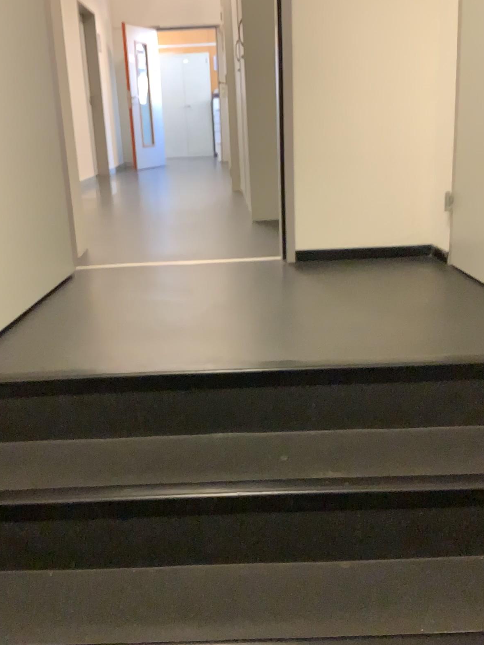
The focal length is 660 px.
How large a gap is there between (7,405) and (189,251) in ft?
5.20

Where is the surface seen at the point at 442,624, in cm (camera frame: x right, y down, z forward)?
(37, 56, 127)

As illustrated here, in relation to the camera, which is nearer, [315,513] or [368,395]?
[315,513]

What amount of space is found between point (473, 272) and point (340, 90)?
900 mm

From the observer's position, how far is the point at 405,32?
2.55 m

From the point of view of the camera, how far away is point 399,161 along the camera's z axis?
2.70 meters

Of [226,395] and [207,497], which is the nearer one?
[207,497]

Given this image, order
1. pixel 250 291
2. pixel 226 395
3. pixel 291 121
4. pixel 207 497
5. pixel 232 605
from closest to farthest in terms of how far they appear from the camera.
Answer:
pixel 232 605 → pixel 207 497 → pixel 226 395 → pixel 250 291 → pixel 291 121

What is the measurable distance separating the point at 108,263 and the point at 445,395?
1.72 metres

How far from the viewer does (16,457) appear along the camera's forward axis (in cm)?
157

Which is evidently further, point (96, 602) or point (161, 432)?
point (161, 432)

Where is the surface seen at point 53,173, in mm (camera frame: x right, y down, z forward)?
(-717, -565, 2479)

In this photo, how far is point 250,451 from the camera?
1.57m

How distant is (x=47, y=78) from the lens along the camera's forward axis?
96.9 inches

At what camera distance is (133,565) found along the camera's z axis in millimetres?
1440

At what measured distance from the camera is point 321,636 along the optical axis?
125 cm

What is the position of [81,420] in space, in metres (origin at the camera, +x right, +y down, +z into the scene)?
(-0.40, 0.24, 1.65)

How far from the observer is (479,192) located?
225cm

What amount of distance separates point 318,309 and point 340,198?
821 millimetres

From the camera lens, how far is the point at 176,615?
1.31 metres

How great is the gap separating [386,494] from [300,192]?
1567mm

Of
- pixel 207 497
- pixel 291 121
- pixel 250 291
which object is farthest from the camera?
pixel 291 121

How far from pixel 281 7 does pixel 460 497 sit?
74.4 inches
